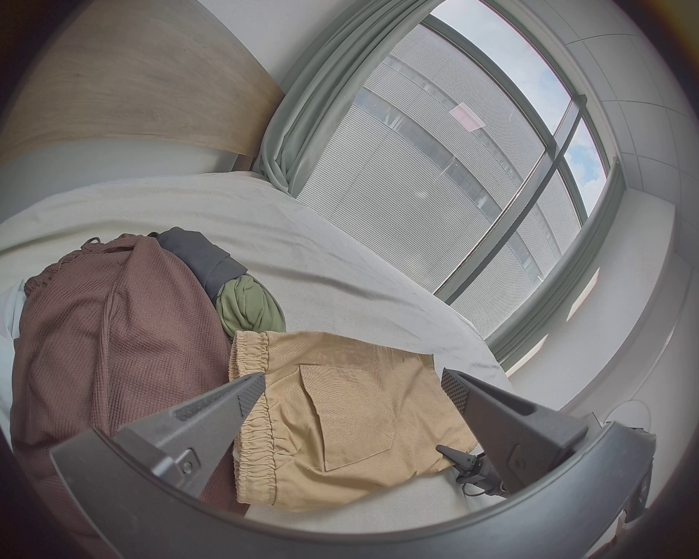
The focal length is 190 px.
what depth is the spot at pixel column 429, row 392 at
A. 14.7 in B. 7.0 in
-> A. 14.7 in
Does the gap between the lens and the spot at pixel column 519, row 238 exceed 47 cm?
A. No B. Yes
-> B. Yes
